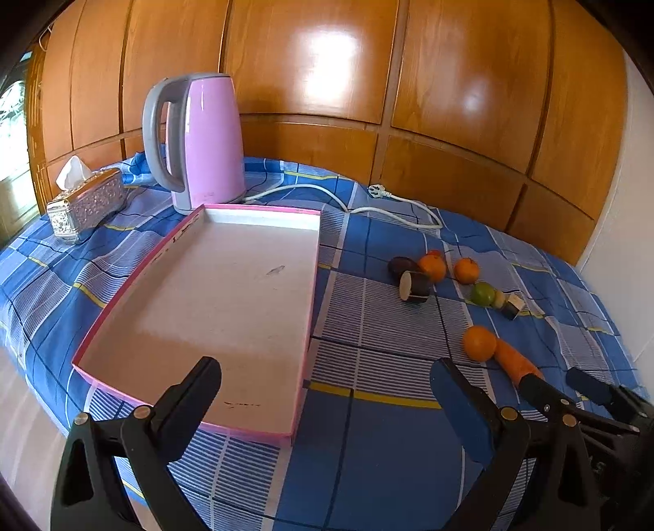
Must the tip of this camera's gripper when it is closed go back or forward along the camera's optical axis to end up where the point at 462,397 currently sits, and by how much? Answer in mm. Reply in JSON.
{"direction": "back", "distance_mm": 56}

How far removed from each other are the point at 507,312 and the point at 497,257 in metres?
0.16

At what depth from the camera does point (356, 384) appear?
184 millimetres

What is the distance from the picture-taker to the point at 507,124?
372 millimetres

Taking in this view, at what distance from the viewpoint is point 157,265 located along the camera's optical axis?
0.24 m

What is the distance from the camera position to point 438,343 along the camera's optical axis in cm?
22.8

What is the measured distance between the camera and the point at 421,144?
18.05 inches

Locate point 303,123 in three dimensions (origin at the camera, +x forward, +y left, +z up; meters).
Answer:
(0.466, 0.046, 0.349)

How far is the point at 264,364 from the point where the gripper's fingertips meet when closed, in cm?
7.8

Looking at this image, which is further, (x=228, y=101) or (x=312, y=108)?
(x=312, y=108)

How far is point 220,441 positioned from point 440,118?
622 mm

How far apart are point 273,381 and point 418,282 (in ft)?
0.58

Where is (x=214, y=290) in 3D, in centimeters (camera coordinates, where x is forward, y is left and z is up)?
(24.4, 11.4, -0.6)

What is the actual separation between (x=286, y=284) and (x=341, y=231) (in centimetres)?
14.9

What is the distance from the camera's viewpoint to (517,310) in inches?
10.14

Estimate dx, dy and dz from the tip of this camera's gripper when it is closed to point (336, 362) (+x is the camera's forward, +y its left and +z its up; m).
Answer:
(0.068, -0.010, -0.029)

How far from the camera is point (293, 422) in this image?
12.4 centimetres

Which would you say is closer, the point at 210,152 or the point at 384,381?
the point at 384,381

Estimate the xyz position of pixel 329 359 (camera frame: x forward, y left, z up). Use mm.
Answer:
(200, -4, -61)

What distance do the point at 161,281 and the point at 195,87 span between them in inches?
11.20

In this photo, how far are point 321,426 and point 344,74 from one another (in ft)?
1.91

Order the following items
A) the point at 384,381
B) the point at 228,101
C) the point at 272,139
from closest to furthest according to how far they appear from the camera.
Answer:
the point at 384,381 → the point at 228,101 → the point at 272,139

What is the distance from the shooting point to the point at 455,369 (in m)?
0.09

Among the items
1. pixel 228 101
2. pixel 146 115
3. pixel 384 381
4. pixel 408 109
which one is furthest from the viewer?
pixel 408 109

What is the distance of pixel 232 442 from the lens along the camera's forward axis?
0.445ft

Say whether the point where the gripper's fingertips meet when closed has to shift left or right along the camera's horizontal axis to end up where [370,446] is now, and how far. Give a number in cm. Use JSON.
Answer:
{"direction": "right", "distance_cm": 3.2}

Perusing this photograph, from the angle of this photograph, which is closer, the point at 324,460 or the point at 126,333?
the point at 324,460
